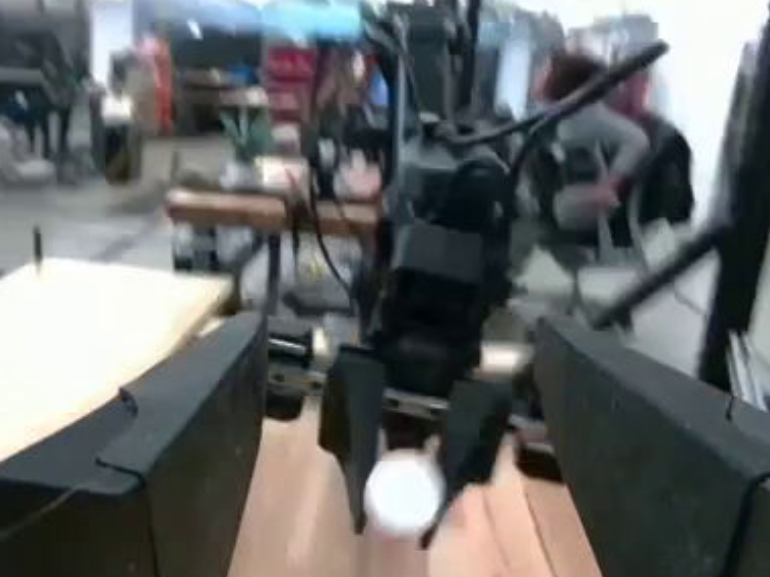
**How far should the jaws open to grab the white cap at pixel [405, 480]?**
2.8 centimeters

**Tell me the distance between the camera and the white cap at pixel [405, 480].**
23.9 centimeters

